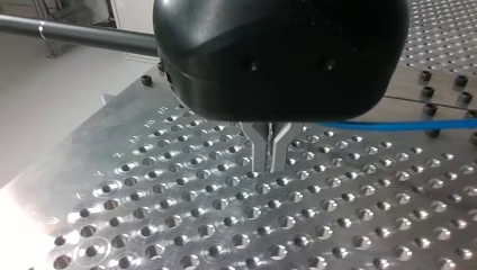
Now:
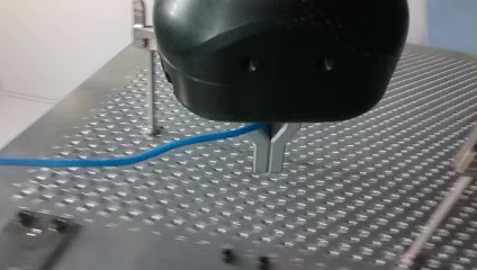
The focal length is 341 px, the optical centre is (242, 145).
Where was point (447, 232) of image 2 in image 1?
out of view
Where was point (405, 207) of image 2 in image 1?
out of view
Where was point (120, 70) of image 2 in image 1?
out of view
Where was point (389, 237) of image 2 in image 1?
out of view
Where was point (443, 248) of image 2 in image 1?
out of view
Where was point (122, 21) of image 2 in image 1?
out of view
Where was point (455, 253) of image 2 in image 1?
out of view
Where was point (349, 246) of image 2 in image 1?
out of view
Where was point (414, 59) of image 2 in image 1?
out of view
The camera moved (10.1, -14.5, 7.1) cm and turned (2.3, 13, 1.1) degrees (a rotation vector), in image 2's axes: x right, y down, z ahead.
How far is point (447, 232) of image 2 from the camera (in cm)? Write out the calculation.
Same point in image 1: out of view, so can't triangulate
Depth ~ 33.6 cm
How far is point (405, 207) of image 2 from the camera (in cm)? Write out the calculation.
Same point in image 1: out of view, so can't triangulate
Depth ~ 35.7 cm
